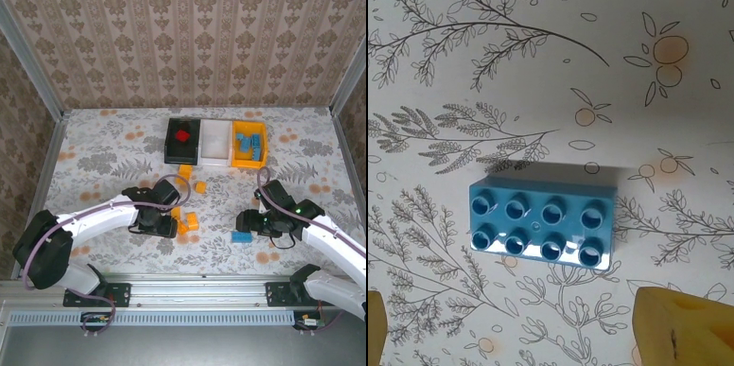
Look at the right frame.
Q1. What is the depth gap between the gripper fingertips and the blue eight-stud lego located at 542,220, along the approach direction only, in cm? Digits only.
A1. 6.3

Q2. Can you see if the blue eight-stud lego located at 542,220 is left of the fingertips?
A2. No.

